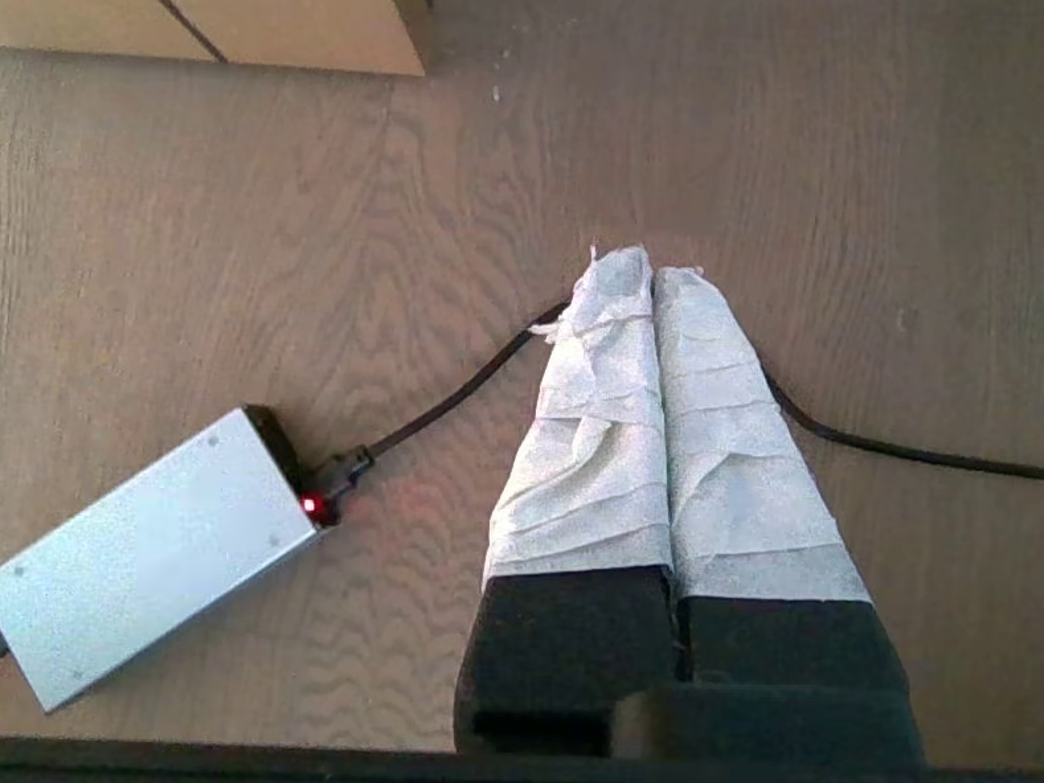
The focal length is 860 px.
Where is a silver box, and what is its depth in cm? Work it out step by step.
Pixel: (197, 521)
Edge pixels: (11, 646), (280, 471)
Size in the image = √((280 - 11)² + (646 - 471)²) = 321 px
Actual size ≈ 21.8 cm
Depth = focal length × actual size / size in the image = 860 × 21.8 / 321 = 58.4 cm
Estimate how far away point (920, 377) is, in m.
0.64
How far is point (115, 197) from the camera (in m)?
0.67
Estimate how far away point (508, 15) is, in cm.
68.9
